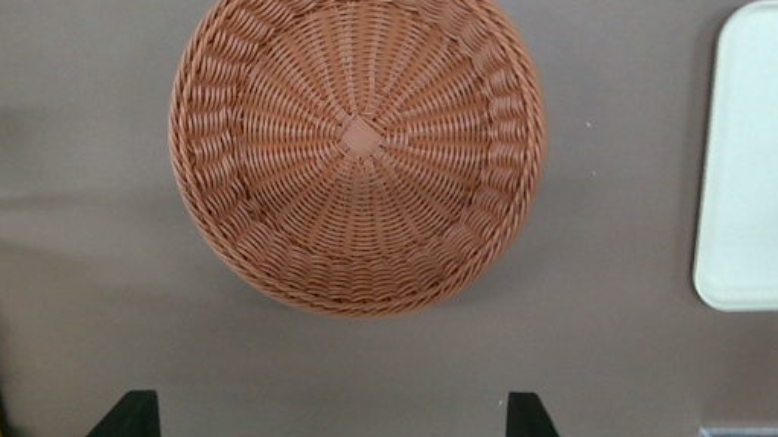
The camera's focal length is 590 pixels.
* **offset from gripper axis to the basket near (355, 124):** Left: 1 cm and up: 7 cm.
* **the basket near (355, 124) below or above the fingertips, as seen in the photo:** Above.
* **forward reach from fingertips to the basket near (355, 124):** 36 cm.
